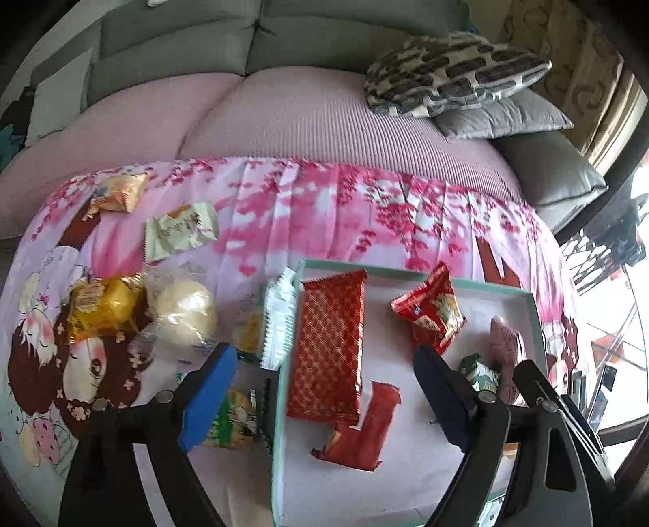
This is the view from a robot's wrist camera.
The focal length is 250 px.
Any idea how far point (359, 327) is from point (353, 482), in cm? Roughly is fine. Tell me briefly. -> As the crow flies, point (359, 327) to point (353, 482) is 14 cm.
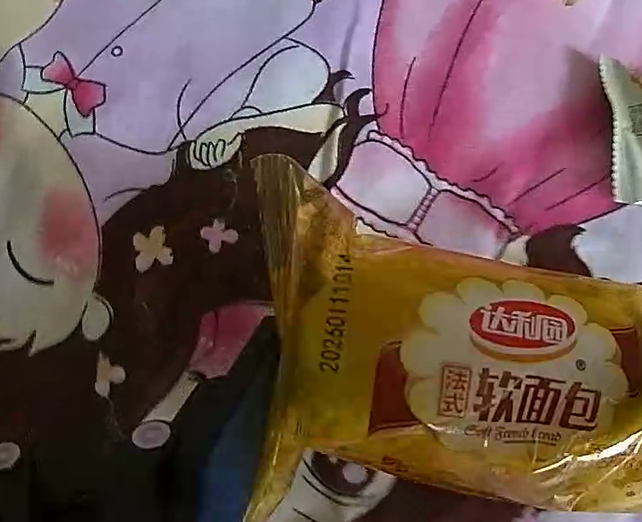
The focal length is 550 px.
Any idea how far point (563, 347) is from point (416, 490), in cm? Roughly is fine. Tell me briefly. -> As the crow flies, point (563, 347) to point (416, 490) is 9 cm.
